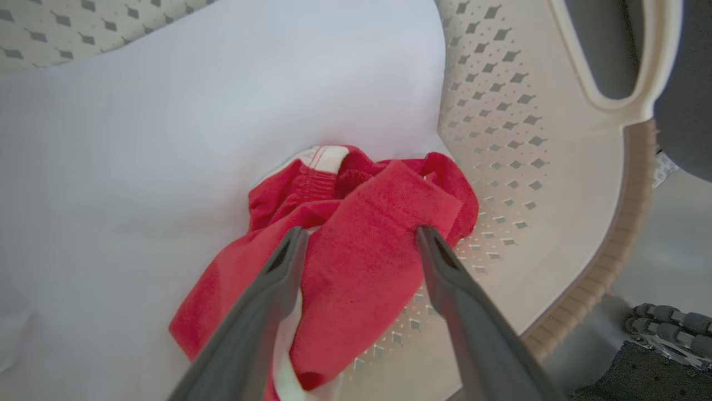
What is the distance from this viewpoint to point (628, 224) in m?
0.109

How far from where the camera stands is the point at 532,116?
0.141 metres

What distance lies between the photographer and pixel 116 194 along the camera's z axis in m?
0.139

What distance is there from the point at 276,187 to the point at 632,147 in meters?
0.173

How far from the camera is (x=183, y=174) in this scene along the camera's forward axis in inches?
5.90

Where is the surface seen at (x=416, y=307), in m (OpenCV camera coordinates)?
(0.036, 0.056, 0.161)

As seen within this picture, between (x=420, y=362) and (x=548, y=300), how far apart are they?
6.7 cm

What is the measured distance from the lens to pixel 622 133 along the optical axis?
0.114m

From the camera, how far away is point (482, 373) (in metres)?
0.058

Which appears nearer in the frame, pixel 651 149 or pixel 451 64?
pixel 651 149

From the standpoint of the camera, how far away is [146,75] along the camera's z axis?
13.8 cm

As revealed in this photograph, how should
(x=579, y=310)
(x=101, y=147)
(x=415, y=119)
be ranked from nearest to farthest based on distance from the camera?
(x=579, y=310) < (x=101, y=147) < (x=415, y=119)

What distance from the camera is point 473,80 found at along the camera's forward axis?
0.158 m

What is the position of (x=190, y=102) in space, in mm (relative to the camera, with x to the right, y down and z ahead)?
(-90, -60, 145)

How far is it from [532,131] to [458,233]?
0.071 metres

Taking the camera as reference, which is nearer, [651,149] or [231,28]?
[651,149]

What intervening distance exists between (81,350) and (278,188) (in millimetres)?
132

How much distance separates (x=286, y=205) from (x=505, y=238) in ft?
0.412

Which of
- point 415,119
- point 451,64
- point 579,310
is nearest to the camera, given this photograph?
point 579,310

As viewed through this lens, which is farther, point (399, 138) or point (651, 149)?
point (399, 138)

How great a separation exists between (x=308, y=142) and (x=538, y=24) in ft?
0.426

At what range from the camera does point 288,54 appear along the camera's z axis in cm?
15.2

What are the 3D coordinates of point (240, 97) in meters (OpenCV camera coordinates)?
(-0.065, -0.064, 0.150)
